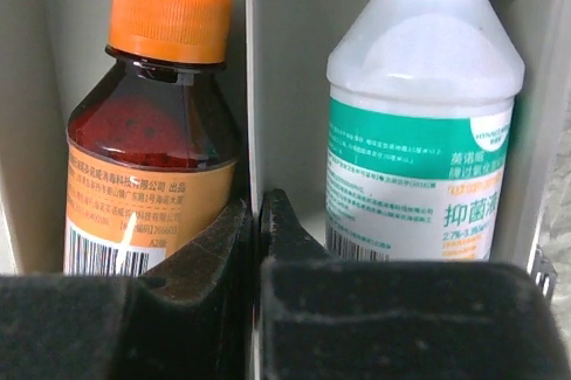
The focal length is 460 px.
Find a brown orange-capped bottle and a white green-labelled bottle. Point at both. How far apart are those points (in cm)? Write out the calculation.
Brown orange-capped bottle: at (153, 139), depth ~ 10.6 cm
White green-labelled bottle: at (427, 69), depth ~ 9.7 cm
Difference across the image ~ 6.2 cm
Depth difference = 10.6 - 9.7 = 0.9 cm
Straight-line distance = sqrt(difference across the image**2 + depth difference**2) = sqrt(6.2**2 + 0.9**2) = 6.3 cm
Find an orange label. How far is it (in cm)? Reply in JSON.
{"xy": [128, 209], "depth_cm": 10.7}
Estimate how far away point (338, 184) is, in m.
0.12
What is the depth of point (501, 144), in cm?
10.7
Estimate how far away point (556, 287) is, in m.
0.26
